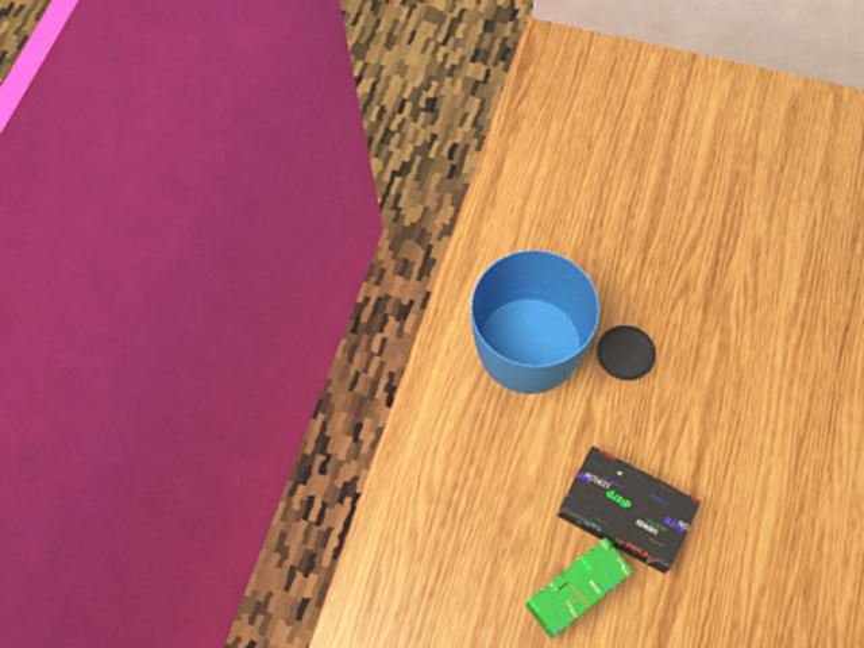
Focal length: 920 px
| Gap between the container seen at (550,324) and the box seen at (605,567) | 16.7 centimetres |
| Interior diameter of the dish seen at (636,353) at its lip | 6.3 centimetres |
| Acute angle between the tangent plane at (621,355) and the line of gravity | 90° |
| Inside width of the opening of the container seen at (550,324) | 12.7 centimetres |
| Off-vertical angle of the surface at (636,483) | 90° |
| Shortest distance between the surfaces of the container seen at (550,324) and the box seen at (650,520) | 7.5 centimetres |
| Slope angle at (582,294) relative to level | 87° |
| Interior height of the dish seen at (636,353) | 0.8 centimetres |
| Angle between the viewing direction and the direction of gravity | 23° |
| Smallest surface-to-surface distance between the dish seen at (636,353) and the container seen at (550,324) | 1.5 centimetres |
